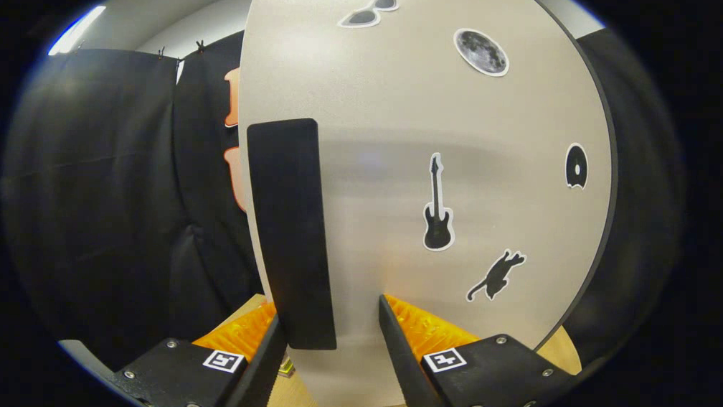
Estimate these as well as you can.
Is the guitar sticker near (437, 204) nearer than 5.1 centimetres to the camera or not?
no
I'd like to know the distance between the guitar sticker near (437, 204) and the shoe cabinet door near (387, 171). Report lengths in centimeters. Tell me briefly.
Roughly 3.5 centimetres in a straight line.
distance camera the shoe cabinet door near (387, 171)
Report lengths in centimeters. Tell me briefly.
Somewhere near 12.1 centimetres.
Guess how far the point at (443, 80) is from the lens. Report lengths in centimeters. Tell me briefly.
About 11.0 centimetres from the camera.
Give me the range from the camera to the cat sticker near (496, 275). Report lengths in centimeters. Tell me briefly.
Roughly 13.7 centimetres.
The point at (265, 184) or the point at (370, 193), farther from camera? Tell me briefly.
The point at (370, 193), by depth.
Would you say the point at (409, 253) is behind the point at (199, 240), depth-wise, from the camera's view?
no
